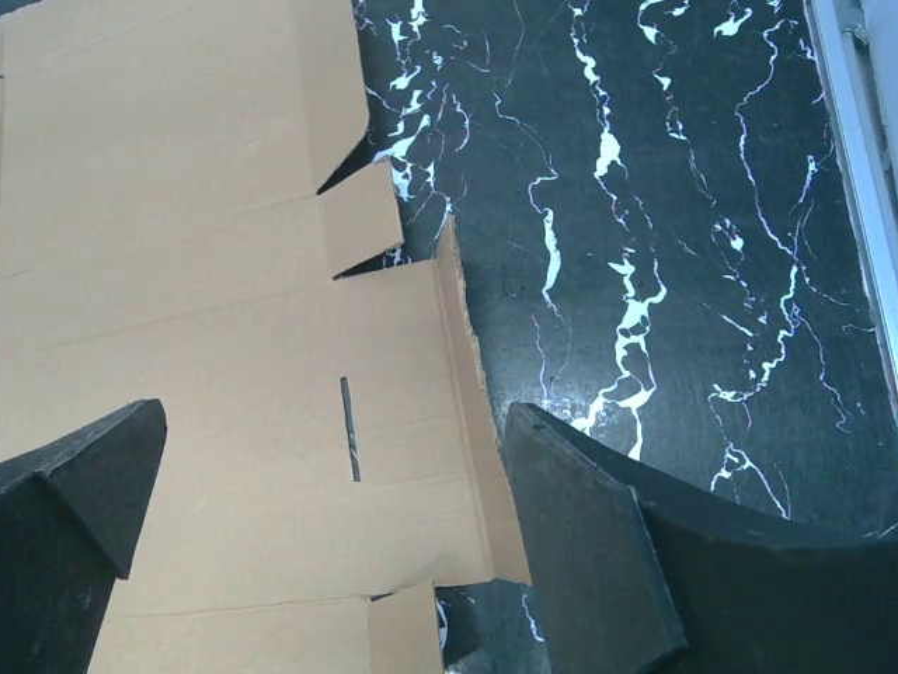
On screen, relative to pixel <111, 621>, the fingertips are higher.
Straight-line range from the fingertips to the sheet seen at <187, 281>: 28.0 cm.
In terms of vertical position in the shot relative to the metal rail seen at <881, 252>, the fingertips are further down.
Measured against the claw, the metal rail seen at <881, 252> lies right.
